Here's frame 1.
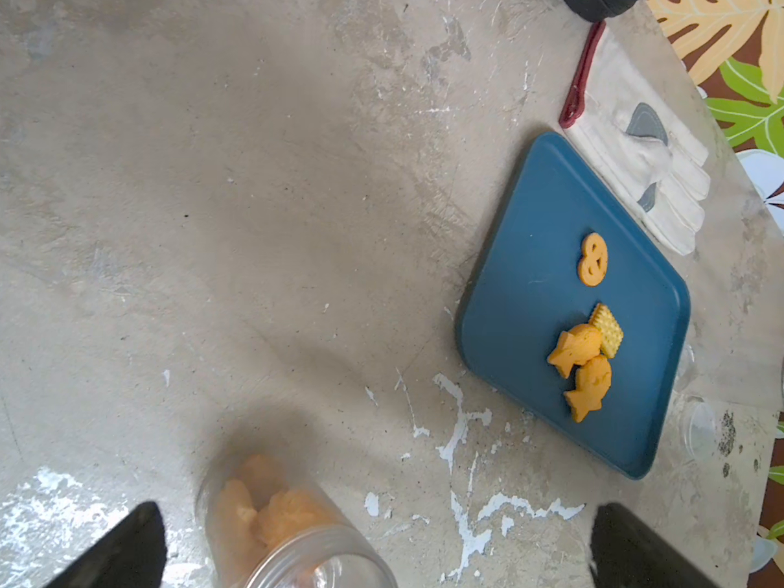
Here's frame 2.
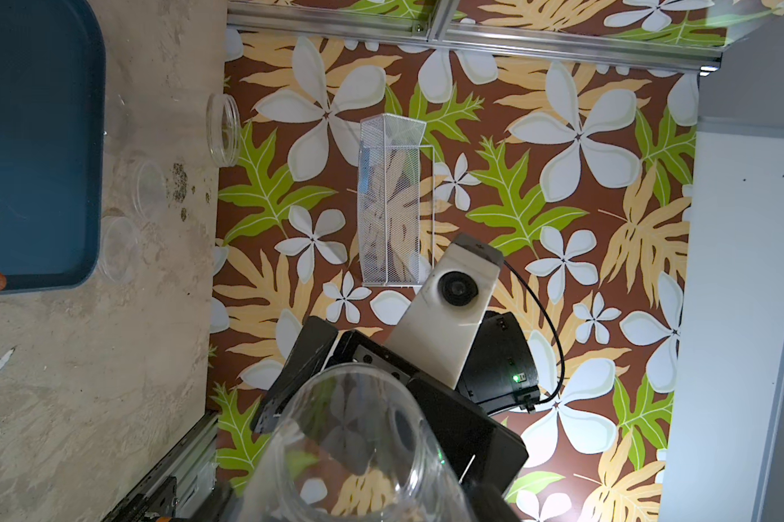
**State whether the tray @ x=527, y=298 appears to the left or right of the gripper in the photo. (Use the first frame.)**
Right.

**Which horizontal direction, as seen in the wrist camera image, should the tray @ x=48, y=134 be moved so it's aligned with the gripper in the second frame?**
Right.

